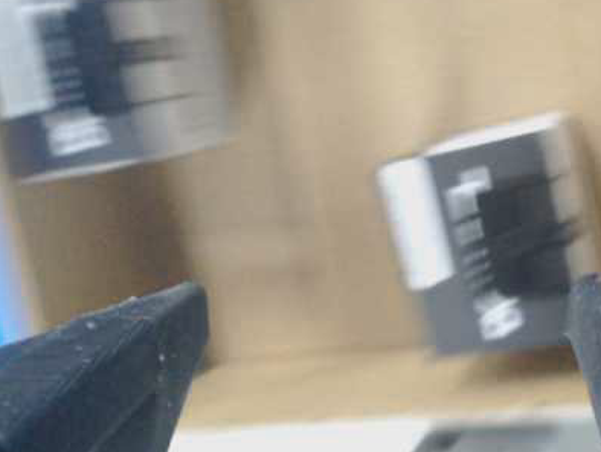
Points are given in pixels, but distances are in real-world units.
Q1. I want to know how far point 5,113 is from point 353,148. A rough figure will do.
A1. About 11 cm

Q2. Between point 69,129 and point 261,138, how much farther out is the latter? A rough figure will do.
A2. About 5 cm

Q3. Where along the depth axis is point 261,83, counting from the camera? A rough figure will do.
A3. About 35 cm

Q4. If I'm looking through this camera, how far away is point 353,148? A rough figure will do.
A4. About 34 cm

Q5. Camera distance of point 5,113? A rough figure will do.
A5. About 30 cm

